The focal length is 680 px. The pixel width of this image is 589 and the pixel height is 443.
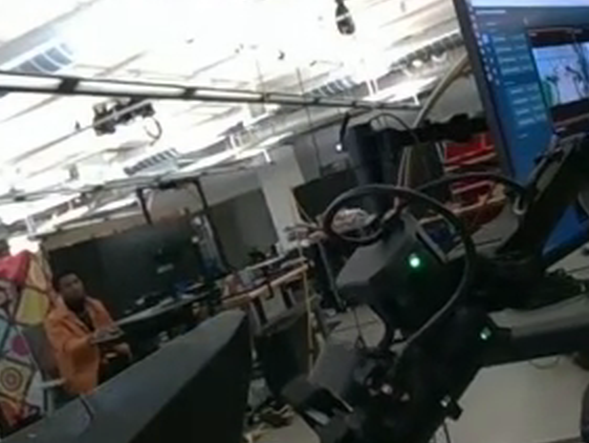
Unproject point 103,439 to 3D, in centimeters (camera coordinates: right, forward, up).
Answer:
(-1.8, 6.8, -2.1)

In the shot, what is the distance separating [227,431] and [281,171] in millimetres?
5730

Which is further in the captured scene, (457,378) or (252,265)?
(252,265)

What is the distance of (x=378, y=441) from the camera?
46.2 centimetres

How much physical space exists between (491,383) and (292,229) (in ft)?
7.933

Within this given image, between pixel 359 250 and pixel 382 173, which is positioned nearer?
pixel 359 250

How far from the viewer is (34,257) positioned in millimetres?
5590

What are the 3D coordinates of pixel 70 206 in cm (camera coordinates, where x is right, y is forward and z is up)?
(-180.9, 575.5, 11.9)

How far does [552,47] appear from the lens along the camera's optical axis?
1107mm

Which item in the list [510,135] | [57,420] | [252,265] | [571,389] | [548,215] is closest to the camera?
[57,420]

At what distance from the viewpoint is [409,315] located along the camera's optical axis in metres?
0.479

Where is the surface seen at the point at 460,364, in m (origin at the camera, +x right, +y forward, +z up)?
(0.121, 0.486, -0.104)

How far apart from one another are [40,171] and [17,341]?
1.352m

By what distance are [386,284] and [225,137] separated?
211.65 inches

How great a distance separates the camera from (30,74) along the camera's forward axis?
467.3cm

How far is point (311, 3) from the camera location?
5220 mm

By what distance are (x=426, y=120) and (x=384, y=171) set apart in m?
0.131

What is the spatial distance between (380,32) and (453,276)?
5.045 metres

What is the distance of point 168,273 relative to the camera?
4.827 metres

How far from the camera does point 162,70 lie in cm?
540.9

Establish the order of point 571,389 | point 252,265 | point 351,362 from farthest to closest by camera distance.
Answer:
1. point 252,265
2. point 571,389
3. point 351,362

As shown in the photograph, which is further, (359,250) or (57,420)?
(359,250)

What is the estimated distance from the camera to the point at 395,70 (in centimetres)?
533.3
